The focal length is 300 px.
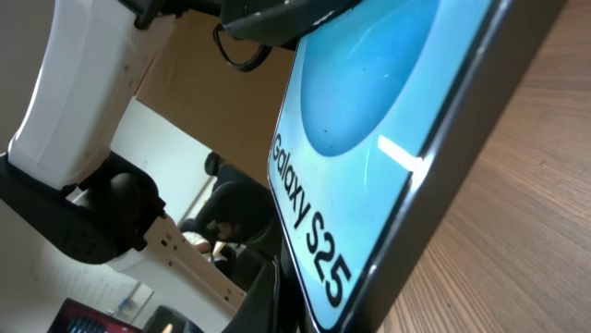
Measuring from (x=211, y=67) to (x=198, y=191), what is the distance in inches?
77.98

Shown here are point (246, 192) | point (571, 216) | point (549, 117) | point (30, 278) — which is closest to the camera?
point (571, 216)

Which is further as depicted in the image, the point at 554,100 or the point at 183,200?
the point at 183,200

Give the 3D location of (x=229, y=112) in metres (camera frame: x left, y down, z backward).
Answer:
(0.177, -0.150, -0.841)

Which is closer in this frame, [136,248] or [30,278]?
[136,248]

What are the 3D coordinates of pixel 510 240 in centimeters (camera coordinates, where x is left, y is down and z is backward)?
(-24.5, 8.3, -33.3)

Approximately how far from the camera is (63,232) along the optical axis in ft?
0.900

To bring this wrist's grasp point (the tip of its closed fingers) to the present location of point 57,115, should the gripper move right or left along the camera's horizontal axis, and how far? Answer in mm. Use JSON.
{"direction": "left", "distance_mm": 183}

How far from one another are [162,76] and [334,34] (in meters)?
0.872

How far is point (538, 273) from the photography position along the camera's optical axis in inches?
11.46

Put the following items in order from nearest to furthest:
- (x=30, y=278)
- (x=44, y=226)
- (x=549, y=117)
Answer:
(x=44, y=226), (x=549, y=117), (x=30, y=278)

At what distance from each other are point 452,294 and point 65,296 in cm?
331.6

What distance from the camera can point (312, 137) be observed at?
0.067 m

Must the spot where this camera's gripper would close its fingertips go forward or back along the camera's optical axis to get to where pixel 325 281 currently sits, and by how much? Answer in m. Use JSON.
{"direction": "back", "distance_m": 0.043}

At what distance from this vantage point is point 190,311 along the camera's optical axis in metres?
0.354

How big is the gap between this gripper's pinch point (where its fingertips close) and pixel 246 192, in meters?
1.319

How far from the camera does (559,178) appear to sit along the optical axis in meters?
0.326

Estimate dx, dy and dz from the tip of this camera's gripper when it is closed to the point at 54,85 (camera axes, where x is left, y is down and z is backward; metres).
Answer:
(0.175, -0.094, -0.123)

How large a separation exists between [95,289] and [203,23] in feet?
9.347

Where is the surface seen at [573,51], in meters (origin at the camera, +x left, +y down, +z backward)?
(-0.386, -0.157, -0.407)

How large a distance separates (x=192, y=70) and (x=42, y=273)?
2785 millimetres

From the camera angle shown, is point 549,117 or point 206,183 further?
point 206,183

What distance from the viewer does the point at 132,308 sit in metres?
2.756

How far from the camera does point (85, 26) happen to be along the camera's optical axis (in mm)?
197

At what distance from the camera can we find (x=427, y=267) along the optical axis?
1.340ft

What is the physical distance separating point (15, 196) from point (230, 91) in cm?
61.5

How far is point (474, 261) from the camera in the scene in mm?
355
